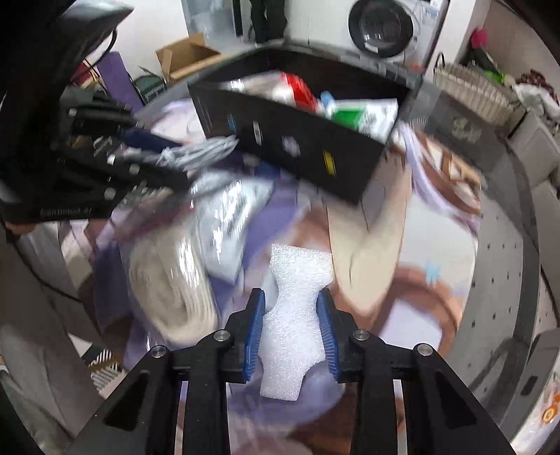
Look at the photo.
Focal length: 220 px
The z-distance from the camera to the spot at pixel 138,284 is 12.3 cm.
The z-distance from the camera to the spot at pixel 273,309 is 10.8 cm.
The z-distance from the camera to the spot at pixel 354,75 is 15.7 cm.
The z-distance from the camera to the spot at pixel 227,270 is 14.6 cm.
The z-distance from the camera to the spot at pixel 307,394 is 11.6 cm.
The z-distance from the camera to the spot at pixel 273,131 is 14.0 cm.
